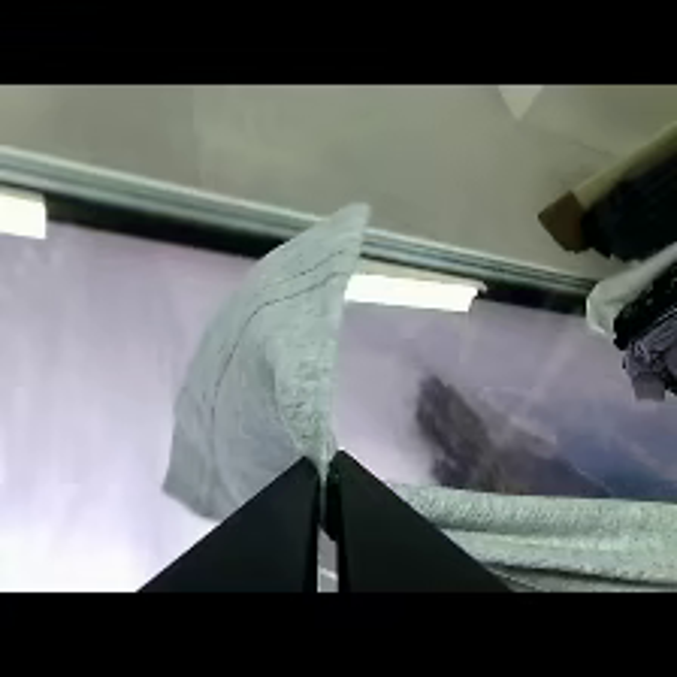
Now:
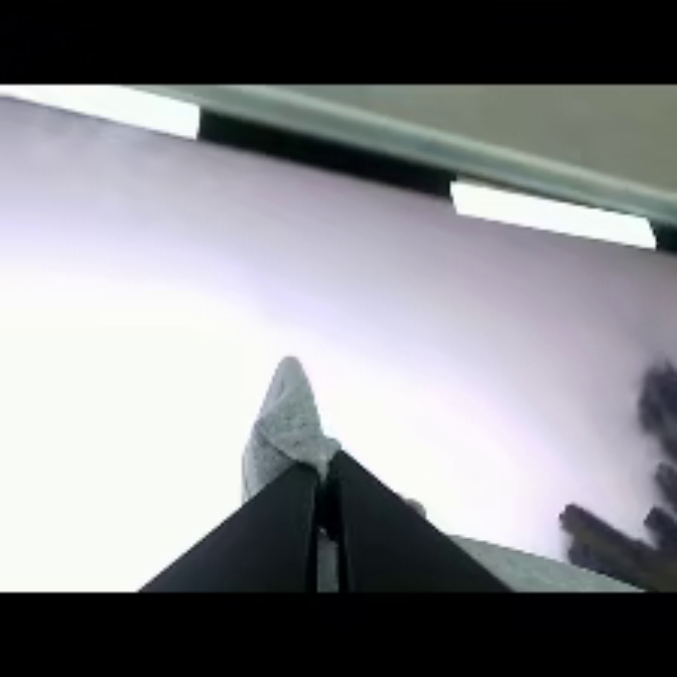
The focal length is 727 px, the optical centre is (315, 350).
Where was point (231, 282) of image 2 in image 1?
[44, 329]
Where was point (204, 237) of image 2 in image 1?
[19, 297]
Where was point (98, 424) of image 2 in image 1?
out of view
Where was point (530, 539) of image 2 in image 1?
hidden
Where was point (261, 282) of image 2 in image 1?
[71, 328]
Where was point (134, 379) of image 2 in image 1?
out of view
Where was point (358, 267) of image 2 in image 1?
[154, 312]
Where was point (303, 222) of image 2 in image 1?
[106, 281]
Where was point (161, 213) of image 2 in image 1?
out of view
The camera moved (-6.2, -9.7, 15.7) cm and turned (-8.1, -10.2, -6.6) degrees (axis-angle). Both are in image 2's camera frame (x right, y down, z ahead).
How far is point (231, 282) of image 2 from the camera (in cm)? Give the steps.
Match in image 1: (44, 329)
Lens distortion: small
Without the rotation = (44, 329) rotated by (8.1, 10.2, 6.6) degrees = (190, 206)
Disparity in y = 206 − 282 = -76 px
Pixels from centre = 206 − 350 = -144 px
Depth = (focal length × move down − pixels from centre × move ahead) / disparity = (727 × (-9.7) − (-144) × 15.7) / (-76) = (-7051.9 − (-2260.8)) / (-76) = -4791.1 / (-76) = 63.0 cm
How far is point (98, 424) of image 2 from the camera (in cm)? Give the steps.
Match in image 1: out of view, so can't triangulate
Depth by eye ≈ 53.6 cm
